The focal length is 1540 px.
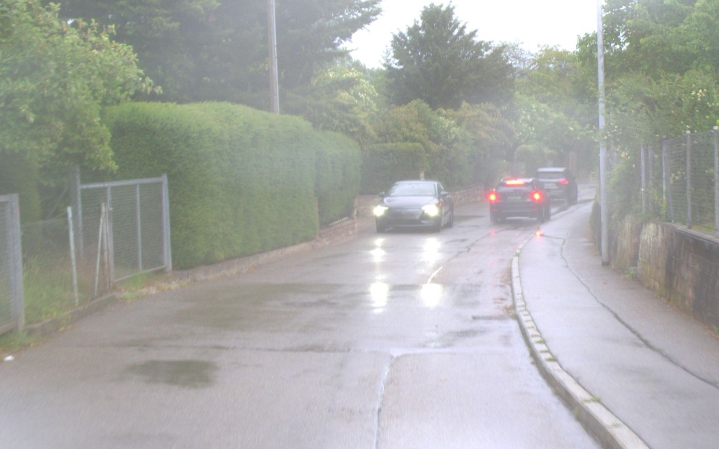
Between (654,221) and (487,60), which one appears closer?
(654,221)

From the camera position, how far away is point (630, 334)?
13968 millimetres

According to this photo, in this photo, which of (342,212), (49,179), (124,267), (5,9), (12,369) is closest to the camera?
(12,369)

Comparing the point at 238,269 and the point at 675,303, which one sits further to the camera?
the point at 238,269

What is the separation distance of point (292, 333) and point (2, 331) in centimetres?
288

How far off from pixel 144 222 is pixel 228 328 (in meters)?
8.70

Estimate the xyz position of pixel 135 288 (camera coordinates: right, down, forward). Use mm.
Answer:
(-2919, 827, 20085)

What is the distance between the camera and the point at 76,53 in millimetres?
17581

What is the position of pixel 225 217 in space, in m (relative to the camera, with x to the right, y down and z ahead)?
(-2.19, -0.11, 25.12)

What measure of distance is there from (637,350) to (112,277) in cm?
853

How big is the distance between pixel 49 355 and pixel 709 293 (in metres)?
6.59

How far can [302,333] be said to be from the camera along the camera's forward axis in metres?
15.2

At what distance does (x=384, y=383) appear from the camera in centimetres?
1187

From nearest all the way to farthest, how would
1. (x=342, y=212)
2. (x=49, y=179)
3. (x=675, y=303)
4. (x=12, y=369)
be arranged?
1. (x=12, y=369)
2. (x=675, y=303)
3. (x=49, y=179)
4. (x=342, y=212)

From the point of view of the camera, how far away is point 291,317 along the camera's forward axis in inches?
661

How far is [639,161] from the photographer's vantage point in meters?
24.2

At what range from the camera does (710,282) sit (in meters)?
15.5

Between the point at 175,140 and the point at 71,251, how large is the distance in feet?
13.9

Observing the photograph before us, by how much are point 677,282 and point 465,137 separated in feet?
137

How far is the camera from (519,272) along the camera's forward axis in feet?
80.4

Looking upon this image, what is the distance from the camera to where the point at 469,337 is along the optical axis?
15.1 meters

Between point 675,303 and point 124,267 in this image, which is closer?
point 675,303

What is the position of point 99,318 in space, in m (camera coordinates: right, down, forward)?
(-2.73, 0.98, 16.22)
